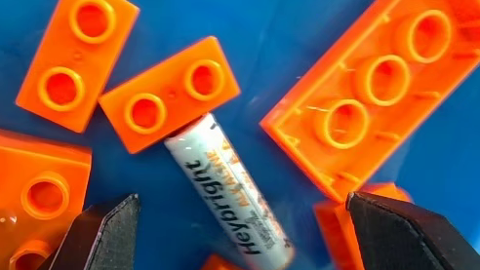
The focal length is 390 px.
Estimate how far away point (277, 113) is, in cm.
10.3
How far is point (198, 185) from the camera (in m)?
0.104
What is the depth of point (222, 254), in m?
0.121
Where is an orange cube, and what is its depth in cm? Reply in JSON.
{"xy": [92, 19], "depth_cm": 8.4}
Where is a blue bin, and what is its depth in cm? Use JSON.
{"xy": [276, 7], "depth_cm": 10.0}
